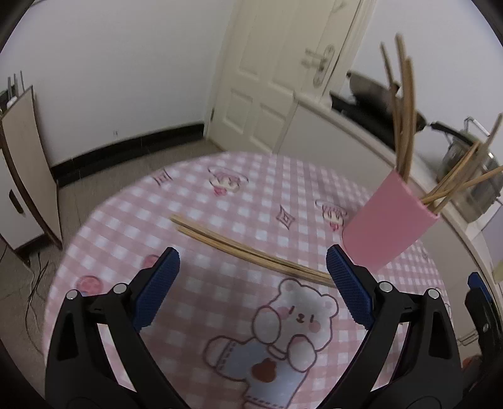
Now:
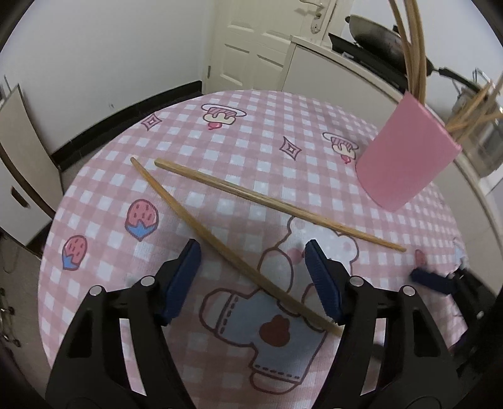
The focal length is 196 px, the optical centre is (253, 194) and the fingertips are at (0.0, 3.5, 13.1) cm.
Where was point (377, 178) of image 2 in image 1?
[361, 245]
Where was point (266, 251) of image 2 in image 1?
[260, 308]
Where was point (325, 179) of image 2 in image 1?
[313, 247]
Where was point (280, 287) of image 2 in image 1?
[270, 336]
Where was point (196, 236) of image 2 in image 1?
[202, 292]
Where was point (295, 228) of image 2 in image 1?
[284, 290]
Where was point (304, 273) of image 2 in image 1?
[290, 326]
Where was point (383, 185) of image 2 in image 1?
[365, 251]
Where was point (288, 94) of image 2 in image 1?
[287, 159]
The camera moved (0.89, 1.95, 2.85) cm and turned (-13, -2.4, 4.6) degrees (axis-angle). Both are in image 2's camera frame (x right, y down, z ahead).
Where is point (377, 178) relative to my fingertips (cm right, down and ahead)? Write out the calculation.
Match in image 1: (361, 245)
Lens distortion: too large to triangulate
Estimated depth ≈ 16.6 cm
Right of the camera ≈ 12.3 cm
Down from the camera ≈ -1.6 cm
From the fingertips = (right, down, depth) − fingertips = (12.3, -1.6, 16.6) − (0.0, 3.5, 13.1) = (12.3, -5.1, 3.5) cm
Between the fingers? no
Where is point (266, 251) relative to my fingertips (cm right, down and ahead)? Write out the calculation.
Match in image 1: (260, 308)
Lens distortion: too large to triangulate
Estimated depth ≈ 12.9 cm
Right of the camera = (x − centre x) × depth ÷ focal length = (266 − 253) × 12.9 ÷ 196 = 0.9 cm
Down from the camera = (y − centre y) × depth ÷ focal length = (251 − 194) × 12.9 ÷ 196 = 3.8 cm
From the fingertips = (right, down, depth) − fingertips = (0.9, 3.8, 12.9) − (0.0, 3.5, 13.1) = (0.9, 0.3, -0.2) cm
Between the fingers? yes
